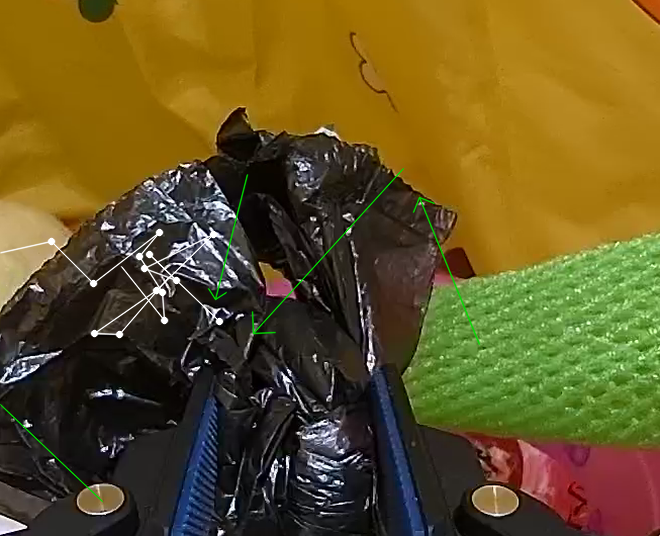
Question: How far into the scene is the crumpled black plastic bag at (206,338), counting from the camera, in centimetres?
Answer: 11.9 cm

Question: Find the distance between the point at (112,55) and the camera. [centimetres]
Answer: 47.0 cm

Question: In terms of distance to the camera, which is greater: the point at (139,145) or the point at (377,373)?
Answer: the point at (139,145)

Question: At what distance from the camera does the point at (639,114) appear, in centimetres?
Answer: 28.2 cm

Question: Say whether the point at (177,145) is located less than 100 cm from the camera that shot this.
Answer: yes

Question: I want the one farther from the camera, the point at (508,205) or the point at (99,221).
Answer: the point at (508,205)

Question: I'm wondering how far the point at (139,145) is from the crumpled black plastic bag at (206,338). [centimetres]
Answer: 43.8 cm

